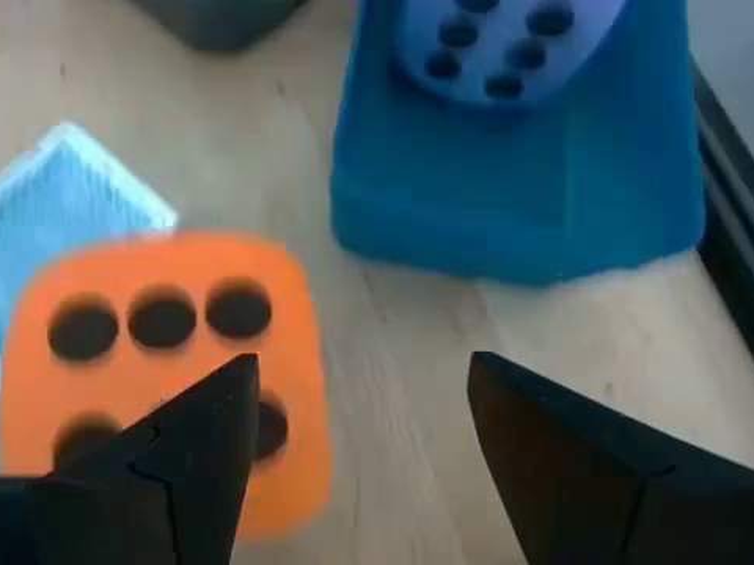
If the two were slid sideways, each keeping its distance from the camera, until they overlapped in the picture, which of the orange spotted die @ 162,377 or the blue card @ 29,258 would be on top?
(A) the orange spotted die (B) the blue card
Answer: A
Trimming the picture from its left side, which would disappear sooner: the blue card @ 29,258 or the orange spotted die @ 162,377?
(A) the orange spotted die (B) the blue card
Answer: B
If the arm is centered on the blue card @ 29,258 and needs to be centered on the orange spotted die @ 162,377, does it move right or left in the camera view?
(A) left (B) right
Answer: B
